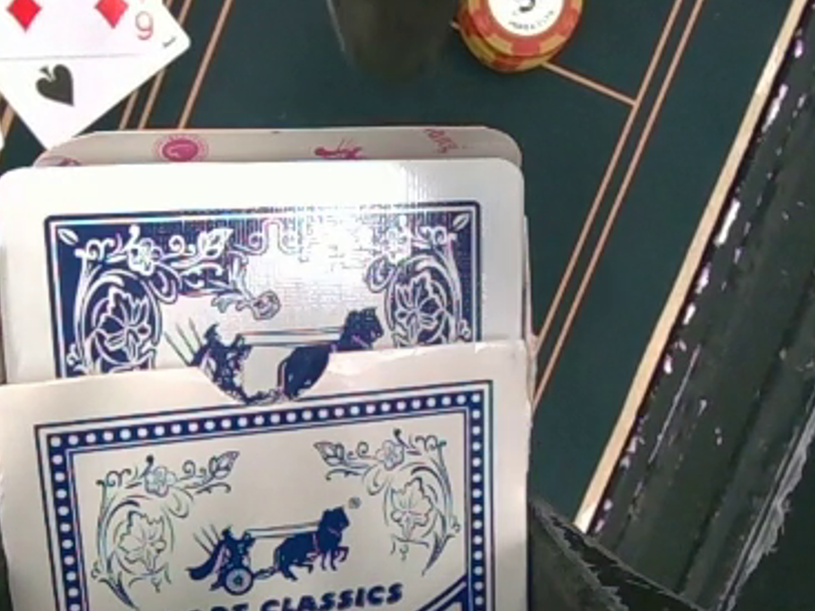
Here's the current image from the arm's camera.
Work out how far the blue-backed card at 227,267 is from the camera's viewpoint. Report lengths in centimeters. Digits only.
11.1

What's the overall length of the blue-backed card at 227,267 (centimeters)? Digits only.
6.2

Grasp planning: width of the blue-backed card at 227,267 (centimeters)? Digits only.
2.7

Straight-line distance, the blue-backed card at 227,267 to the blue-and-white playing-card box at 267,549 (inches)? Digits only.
1.3

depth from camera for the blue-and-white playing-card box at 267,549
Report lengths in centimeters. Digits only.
11.4

